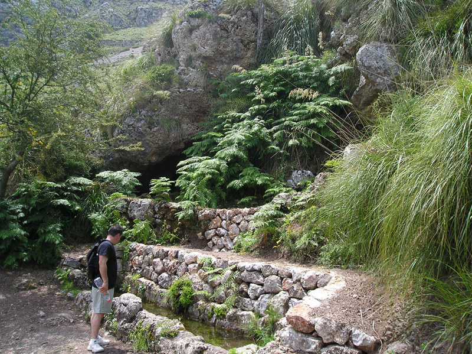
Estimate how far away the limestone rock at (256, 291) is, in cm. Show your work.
Opposite edges: (247, 291), (264, 291)
Real size ≈ 23.6 cm
Size in the image = 264 - 247 = 17 px
Focal length ≈ 340 px
Distance from the camera = focal length * real size / size in the image = 340 * 23.6 / 17 = 472.0 cm
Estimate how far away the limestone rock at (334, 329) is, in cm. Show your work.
Opposite edges: (314, 329), (350, 329)
Real size ≈ 31.9 cm
Size in the image = 350 - 314 = 36 px
Distance from the camera = focal length * real size / size in the image = 340 * 31.9 / 36 = 301.3 cm
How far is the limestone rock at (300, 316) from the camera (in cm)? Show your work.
Opposite edges: (300, 303), (300, 331)
Real size ≈ 27.4 cm
Size in the image = 331 - 303 = 28 px
Distance from the camera = focal length * real size / size in the image = 340 * 27.4 / 28 = 332.7 cm
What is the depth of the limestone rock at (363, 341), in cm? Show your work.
Opposite edges: (350, 334), (375, 346)
Real size ≈ 23.7 cm
Size in the image = sqrt((375 - 350)^2 + (346 - 334)^2) = 28 px
Distance from the camera = focal length * real size / size in the image = 340 * 23.7 / 28 = 287.8 cm
